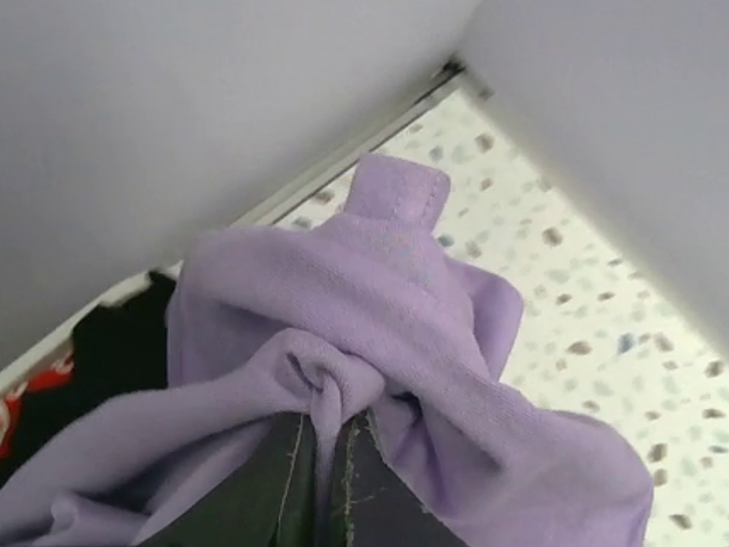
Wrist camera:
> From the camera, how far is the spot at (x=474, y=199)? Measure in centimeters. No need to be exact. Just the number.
64
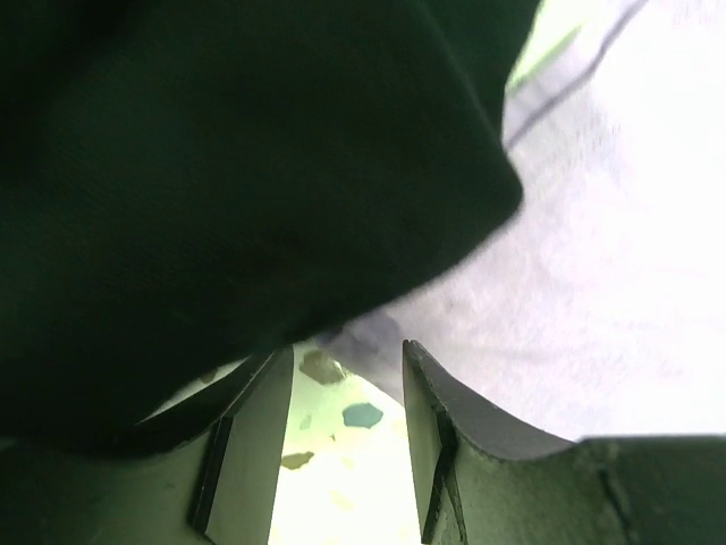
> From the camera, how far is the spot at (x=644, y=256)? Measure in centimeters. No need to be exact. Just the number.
17
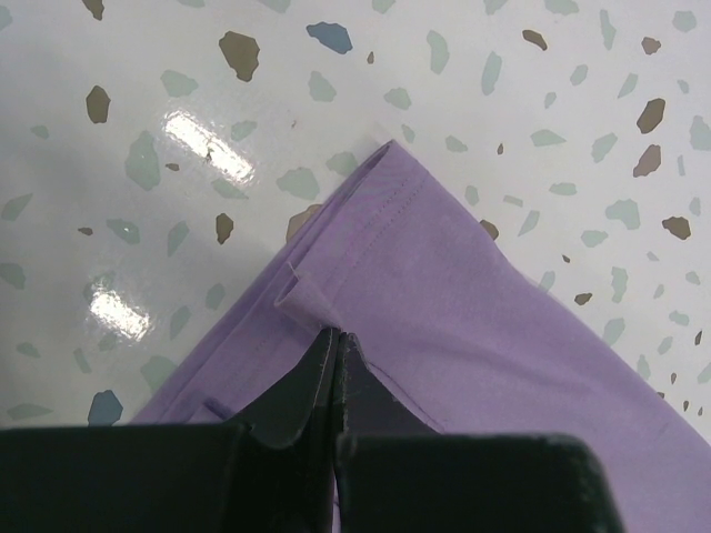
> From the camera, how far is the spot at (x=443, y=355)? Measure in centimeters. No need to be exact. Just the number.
20
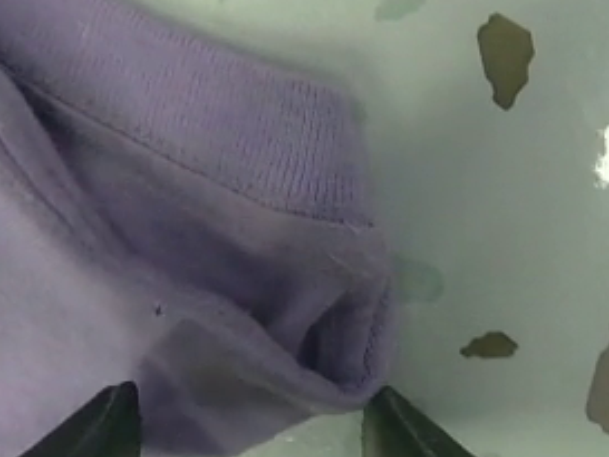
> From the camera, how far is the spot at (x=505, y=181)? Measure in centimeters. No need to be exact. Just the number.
13
